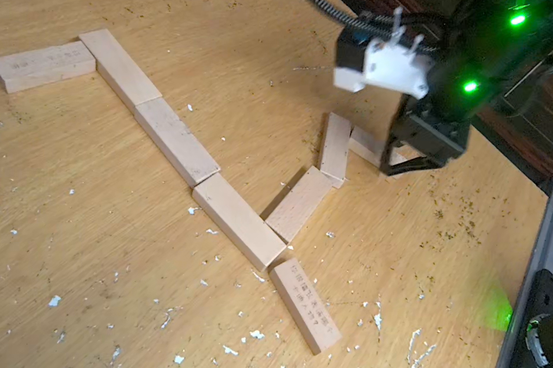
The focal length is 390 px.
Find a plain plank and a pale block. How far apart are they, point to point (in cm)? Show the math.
Plain plank: pixel (40, 66), depth: about 33.5 cm
Pale block: pixel (221, 201), depth: about 34.2 cm
Offset across the image: about 19.0 cm
Depth offset = 34.2 - 33.5 = 0.7 cm
Total distance = sqrt(offset across the image^2 + depth offset^2) = sqrt(19.0^2 + 0.7^2) = 19.0 cm
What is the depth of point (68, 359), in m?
0.252
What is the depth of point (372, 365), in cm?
33.8
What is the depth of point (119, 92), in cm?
36.2
